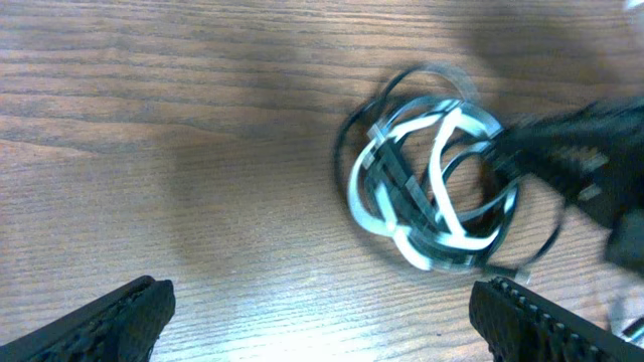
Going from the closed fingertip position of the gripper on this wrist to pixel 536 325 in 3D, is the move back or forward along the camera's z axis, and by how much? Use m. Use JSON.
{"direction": "back", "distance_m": 0.025}

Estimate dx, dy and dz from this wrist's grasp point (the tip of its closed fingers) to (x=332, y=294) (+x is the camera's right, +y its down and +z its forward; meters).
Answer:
(0.006, 0.039, 0.116)

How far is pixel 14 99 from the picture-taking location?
0.191m

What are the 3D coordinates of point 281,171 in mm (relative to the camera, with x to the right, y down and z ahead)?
(-29, -7, 218)

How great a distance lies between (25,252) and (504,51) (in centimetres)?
36.7

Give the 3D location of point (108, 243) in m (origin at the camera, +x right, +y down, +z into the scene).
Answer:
(-0.126, 0.036, 0.188)

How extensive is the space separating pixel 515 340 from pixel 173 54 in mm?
236

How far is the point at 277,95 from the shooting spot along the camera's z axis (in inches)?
8.93

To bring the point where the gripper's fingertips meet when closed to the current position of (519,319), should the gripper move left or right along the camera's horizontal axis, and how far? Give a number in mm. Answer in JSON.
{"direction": "right", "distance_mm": 46}

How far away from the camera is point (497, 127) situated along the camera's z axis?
0.860 feet

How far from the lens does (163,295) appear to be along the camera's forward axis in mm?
94

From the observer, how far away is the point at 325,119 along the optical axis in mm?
231

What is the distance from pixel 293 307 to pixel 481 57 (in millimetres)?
246

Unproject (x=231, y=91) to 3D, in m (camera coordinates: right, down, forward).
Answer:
(-0.062, -0.061, 0.220)

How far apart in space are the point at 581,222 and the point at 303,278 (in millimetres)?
232

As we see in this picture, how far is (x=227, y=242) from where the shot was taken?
0.666ft

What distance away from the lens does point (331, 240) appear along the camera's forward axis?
217 millimetres

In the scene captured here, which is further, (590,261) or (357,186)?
(590,261)

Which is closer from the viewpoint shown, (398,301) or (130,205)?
(130,205)

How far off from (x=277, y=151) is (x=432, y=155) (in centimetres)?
10.9

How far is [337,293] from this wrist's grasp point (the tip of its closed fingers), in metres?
0.124

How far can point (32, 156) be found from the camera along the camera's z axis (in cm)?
18.8

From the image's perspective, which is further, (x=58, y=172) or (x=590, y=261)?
(x=590, y=261)

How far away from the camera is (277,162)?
21.9 centimetres

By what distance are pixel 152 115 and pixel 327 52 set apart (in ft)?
0.420
